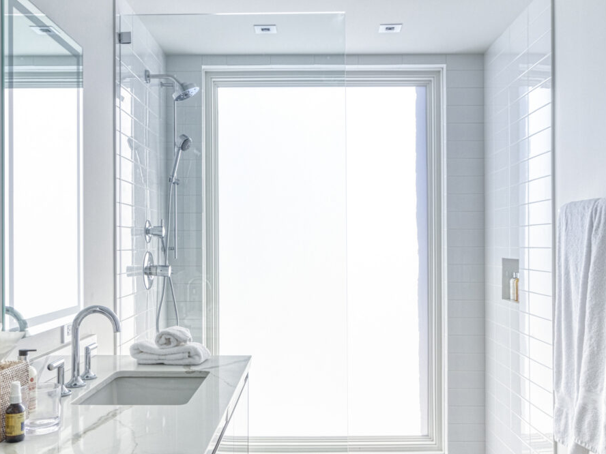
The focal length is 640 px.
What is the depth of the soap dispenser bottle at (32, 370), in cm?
148.7
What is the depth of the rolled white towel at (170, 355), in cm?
216.2
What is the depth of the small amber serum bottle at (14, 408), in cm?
134.1
